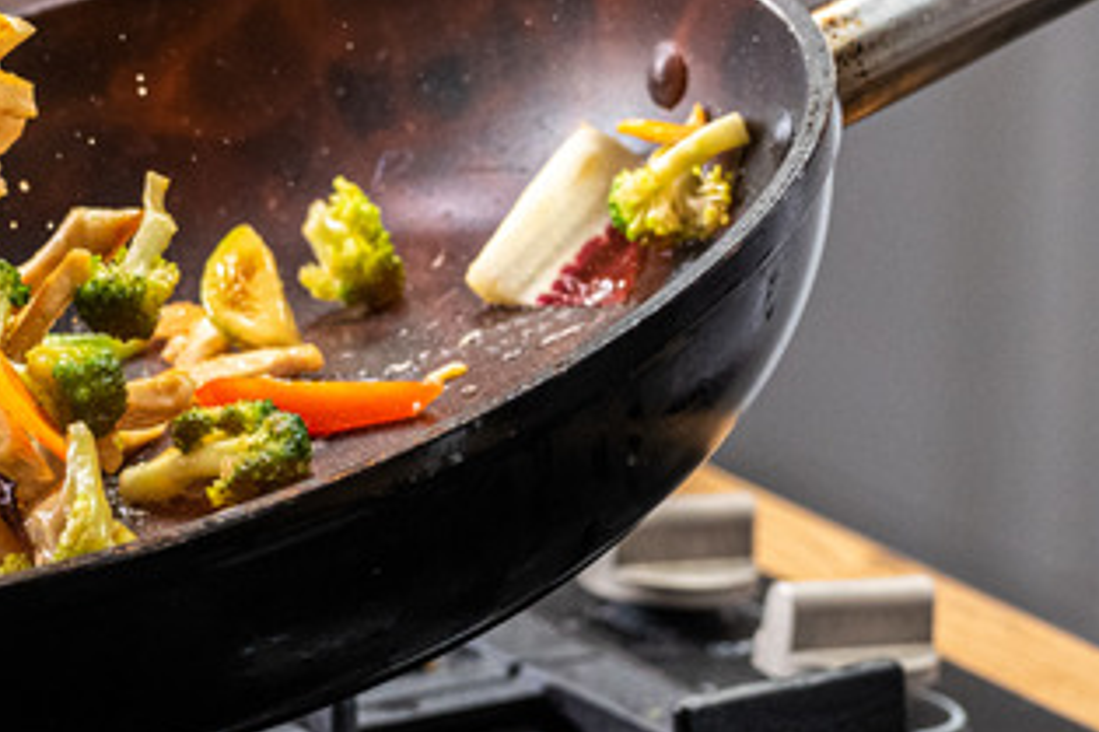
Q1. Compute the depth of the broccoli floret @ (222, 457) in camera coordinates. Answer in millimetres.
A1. 819

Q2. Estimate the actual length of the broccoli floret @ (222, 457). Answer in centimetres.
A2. 3.6

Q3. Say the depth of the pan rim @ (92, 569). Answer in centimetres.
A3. 72.0

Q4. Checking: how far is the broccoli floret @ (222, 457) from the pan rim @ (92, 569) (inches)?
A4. 4.0

